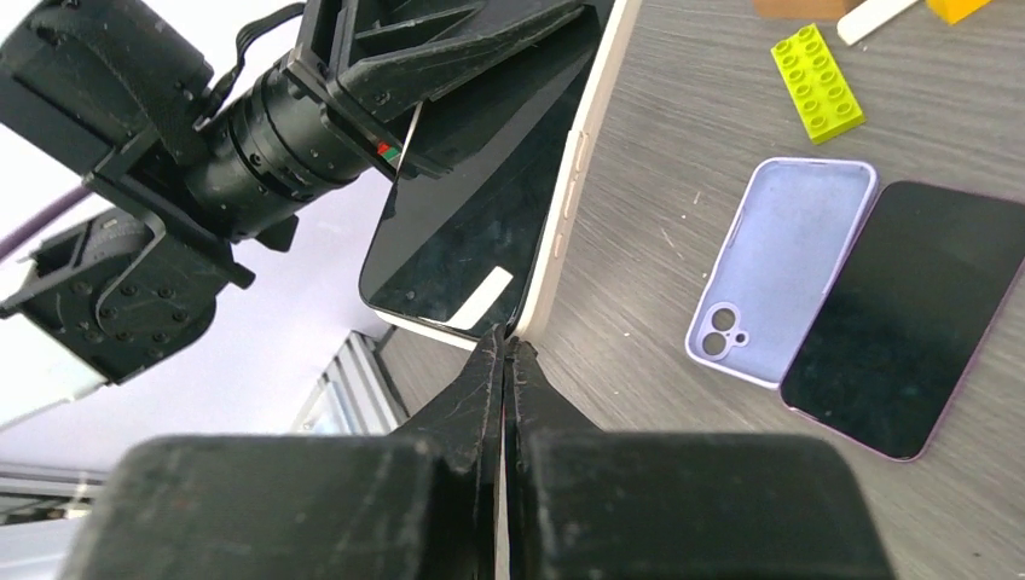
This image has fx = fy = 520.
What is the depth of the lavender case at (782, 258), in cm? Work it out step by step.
True span ≈ 15.3 cm
Endpoints: (733, 375), (824, 160)
Apparent span = √((824 - 733)² + (375 - 160)²) = 233 px
Depth = focal length × true span / apparent span = 520 × 15.3 / 233 = 34.1 cm
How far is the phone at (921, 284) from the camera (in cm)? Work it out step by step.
True span ≈ 14.4 cm
Endpoints: (844, 434), (969, 194)
Apparent span = √((969 - 844)² + (434 - 194)²) = 271 px
Depth = focal length × true span / apparent span = 520 × 14.4 / 271 = 27.6 cm
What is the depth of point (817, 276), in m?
0.319
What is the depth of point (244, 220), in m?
0.246
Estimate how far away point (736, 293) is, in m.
0.351
